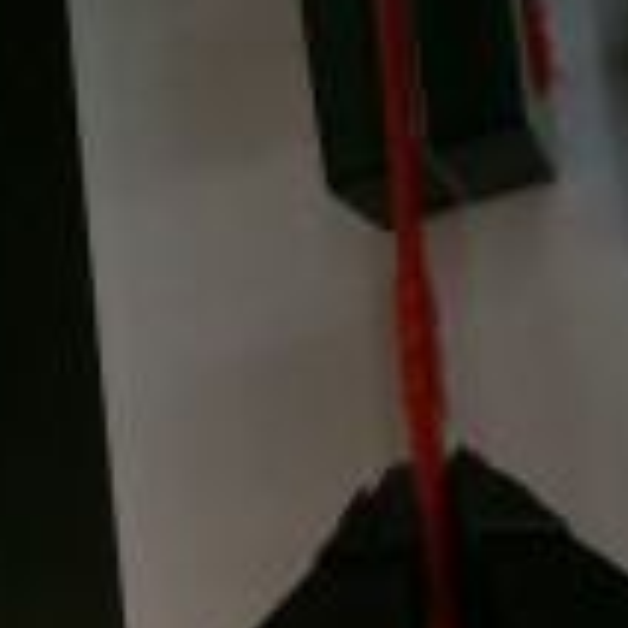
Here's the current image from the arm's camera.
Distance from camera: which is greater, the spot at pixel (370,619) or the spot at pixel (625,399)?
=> spot at pixel (625,399)
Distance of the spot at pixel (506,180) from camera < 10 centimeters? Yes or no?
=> no
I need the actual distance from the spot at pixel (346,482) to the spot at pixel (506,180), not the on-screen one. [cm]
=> 6.8
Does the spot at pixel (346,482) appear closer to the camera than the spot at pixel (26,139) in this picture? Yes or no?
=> yes
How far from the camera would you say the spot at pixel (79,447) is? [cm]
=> 26.5
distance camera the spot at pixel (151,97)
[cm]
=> 26.4
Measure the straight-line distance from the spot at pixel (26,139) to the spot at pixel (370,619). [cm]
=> 21.6
